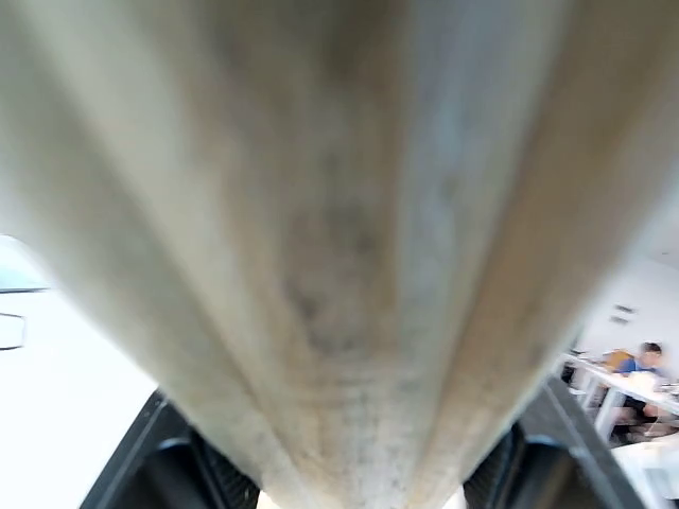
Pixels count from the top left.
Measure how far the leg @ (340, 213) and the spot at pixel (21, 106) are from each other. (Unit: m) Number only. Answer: 0.067
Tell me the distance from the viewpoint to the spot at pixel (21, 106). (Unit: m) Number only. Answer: 0.061
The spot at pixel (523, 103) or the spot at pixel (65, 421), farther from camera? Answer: spot at pixel (65, 421)
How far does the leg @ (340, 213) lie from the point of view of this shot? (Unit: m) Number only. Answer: 0.051
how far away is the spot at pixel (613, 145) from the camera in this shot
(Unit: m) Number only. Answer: 0.052
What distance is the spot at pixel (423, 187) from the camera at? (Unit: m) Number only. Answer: 0.050
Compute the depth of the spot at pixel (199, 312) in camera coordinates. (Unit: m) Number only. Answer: 0.057
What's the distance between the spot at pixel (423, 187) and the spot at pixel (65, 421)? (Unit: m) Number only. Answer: 0.532
